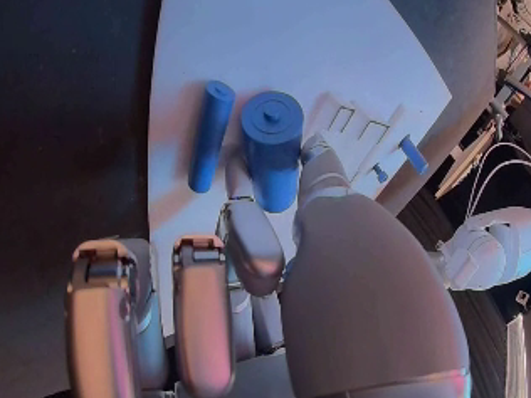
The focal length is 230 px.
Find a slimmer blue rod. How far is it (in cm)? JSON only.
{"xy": [209, 133], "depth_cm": 9.8}
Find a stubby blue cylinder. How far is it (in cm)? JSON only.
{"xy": [274, 140], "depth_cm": 10.7}
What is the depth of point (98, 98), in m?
0.07
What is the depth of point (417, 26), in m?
0.14
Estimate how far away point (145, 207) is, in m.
0.12
